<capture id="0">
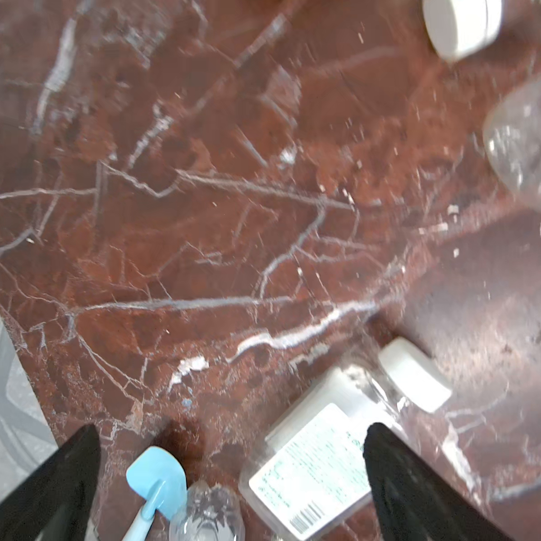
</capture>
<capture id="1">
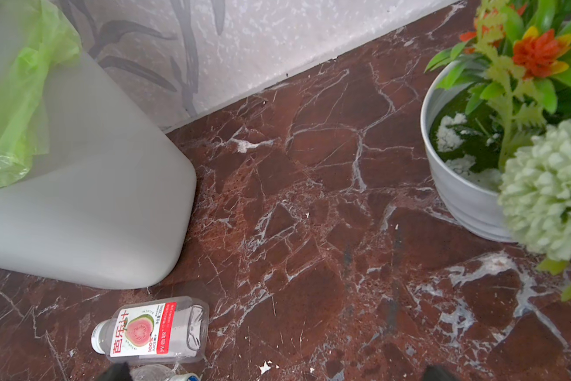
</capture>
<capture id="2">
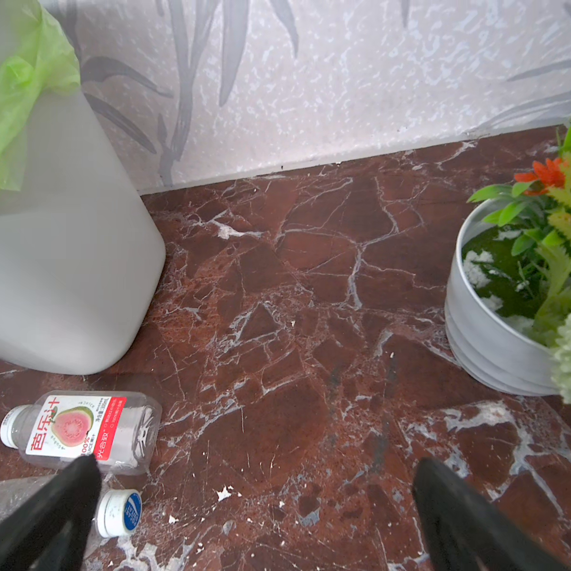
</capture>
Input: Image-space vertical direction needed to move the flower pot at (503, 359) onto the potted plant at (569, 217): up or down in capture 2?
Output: Up
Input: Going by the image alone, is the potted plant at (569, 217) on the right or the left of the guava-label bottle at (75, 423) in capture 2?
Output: Right
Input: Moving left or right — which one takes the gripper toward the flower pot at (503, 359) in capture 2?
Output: Right
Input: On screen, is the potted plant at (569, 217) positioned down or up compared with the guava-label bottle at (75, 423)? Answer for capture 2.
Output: Up
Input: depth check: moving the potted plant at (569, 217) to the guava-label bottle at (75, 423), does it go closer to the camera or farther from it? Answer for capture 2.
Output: Farther
